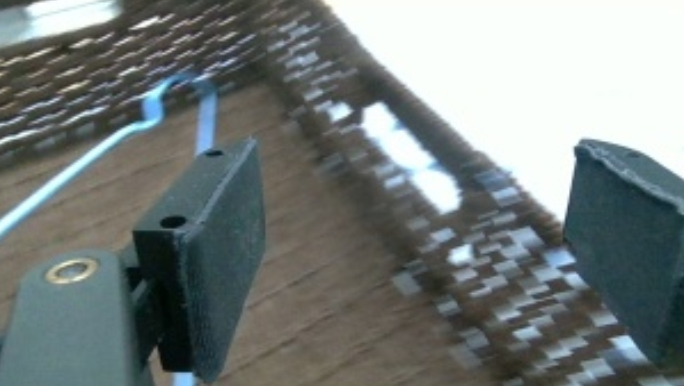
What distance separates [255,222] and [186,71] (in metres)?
0.298

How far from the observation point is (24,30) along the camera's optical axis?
1.011ft

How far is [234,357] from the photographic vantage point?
0.255 m

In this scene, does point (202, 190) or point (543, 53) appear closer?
point (202, 190)

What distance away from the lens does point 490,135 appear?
0.375 meters

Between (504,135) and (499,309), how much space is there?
18.7 centimetres

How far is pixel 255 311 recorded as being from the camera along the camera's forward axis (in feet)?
0.892

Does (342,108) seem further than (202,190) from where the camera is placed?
Yes

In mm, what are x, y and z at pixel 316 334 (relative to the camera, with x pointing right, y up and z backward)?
(-13, -76, -264)

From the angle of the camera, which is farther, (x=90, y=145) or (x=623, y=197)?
(x=90, y=145)

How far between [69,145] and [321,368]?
0.227m

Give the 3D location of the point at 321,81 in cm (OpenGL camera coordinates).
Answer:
(-1.2, 6.8, -30.5)

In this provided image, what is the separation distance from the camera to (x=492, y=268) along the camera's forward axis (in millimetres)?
221

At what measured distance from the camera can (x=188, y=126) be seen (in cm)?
36.0

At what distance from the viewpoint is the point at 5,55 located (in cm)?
30.5

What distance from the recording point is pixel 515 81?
0.422m

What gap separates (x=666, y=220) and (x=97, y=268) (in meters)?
0.091
